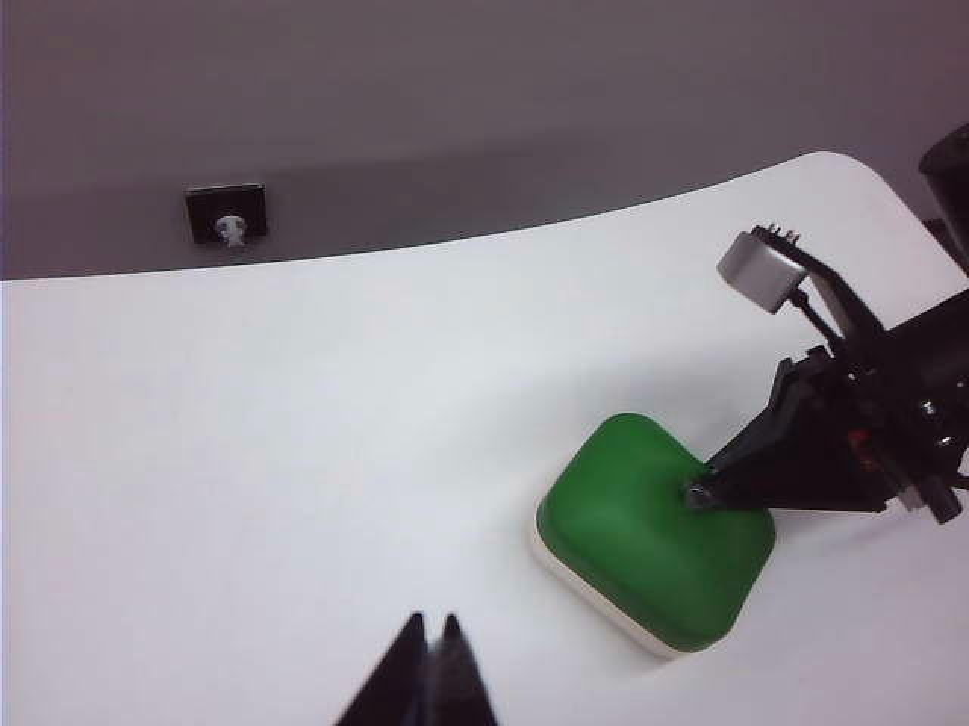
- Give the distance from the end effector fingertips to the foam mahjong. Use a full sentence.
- The foam mahjong is located 0.243 meters from the end effector's fingertips.
